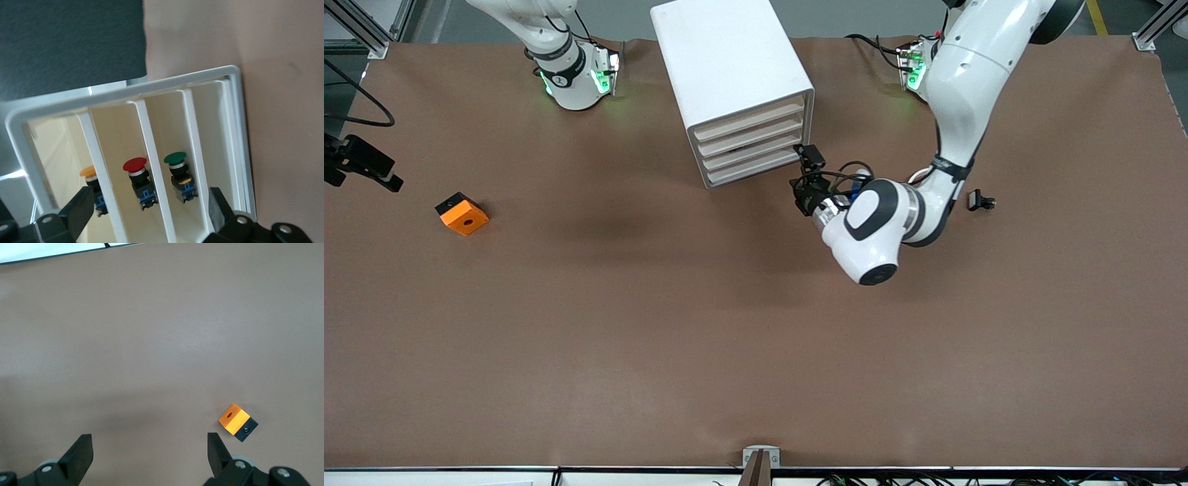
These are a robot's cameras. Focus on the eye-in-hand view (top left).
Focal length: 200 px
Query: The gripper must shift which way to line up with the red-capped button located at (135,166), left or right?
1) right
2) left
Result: 2) left
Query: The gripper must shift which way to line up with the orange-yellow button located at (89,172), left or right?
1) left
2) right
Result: 1) left
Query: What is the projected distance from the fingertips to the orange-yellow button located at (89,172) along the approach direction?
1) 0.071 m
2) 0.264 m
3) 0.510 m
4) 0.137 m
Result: 4) 0.137 m
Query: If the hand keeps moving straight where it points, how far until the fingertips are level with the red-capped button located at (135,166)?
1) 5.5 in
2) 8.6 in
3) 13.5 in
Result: 1) 5.5 in
